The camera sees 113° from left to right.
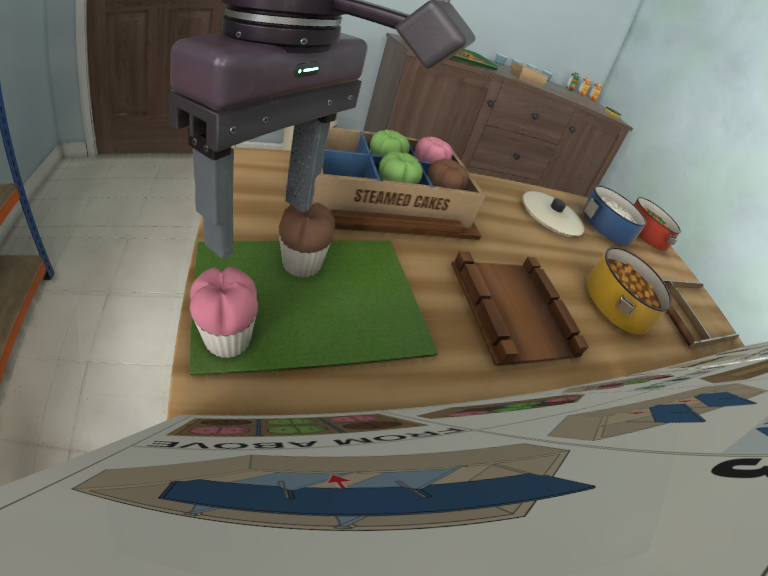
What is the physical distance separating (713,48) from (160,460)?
7.969 ft

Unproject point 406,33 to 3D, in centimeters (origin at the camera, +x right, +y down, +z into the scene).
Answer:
(0.9, -10.5, 13.7)

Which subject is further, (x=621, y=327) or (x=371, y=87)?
(x=371, y=87)

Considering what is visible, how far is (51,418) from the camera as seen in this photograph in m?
0.81

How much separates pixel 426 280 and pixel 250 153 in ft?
1.01

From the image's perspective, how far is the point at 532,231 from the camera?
537mm

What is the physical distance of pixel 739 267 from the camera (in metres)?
1.27

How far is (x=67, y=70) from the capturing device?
51.93 inches

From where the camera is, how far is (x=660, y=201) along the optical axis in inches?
67.44

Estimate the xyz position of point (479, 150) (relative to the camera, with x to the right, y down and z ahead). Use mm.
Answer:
(465, -670, 1788)

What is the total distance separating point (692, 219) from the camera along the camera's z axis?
1.52 m

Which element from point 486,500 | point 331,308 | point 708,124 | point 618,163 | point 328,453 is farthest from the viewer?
point 618,163

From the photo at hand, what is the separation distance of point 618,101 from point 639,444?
2.59 meters

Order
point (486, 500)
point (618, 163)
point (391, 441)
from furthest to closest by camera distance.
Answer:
point (618, 163)
point (391, 441)
point (486, 500)

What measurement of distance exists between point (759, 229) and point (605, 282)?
159.4 cm

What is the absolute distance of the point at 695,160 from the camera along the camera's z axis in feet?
4.82

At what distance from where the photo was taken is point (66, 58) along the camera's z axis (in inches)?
50.08

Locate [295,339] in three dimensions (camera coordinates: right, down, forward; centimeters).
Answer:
(-7.1, 4.1, 30.7)

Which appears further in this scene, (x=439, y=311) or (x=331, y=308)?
(x=439, y=311)

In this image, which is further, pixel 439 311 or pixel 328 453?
pixel 439 311

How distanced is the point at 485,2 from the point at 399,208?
185.6 cm

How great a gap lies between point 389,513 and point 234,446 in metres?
0.09

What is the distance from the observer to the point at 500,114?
1654mm
